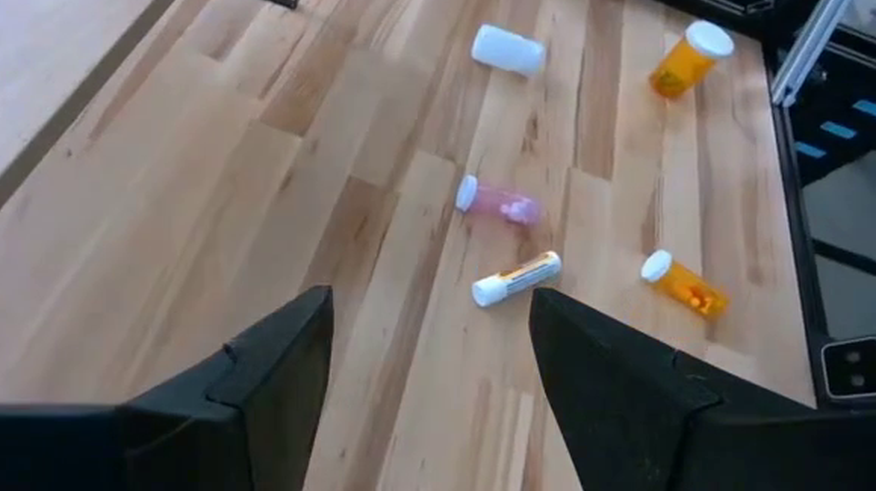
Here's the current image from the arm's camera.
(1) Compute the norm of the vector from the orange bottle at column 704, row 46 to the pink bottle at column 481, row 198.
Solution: approx. 10.8 inches
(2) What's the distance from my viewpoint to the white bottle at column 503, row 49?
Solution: approx. 18.1 inches
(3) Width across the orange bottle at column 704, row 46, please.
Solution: approx. 1.6 inches
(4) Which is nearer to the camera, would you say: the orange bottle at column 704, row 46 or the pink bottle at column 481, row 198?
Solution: the pink bottle
